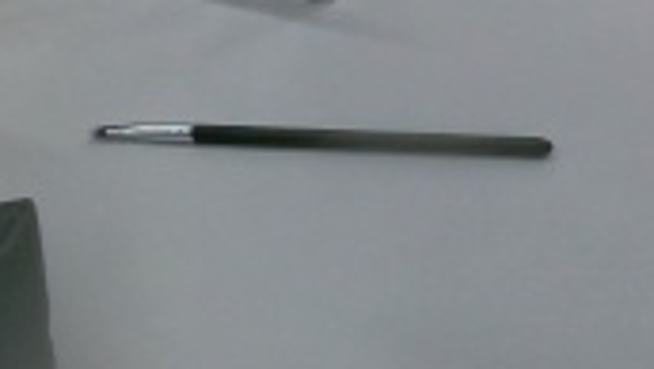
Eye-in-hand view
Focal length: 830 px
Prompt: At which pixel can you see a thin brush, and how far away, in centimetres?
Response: (325, 142), 26.9 cm

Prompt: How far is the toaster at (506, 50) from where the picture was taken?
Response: I can't spot any toaster.

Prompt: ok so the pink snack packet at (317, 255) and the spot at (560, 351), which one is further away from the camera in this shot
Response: I can't answer that: there isn't a pink snack packet in the photo.

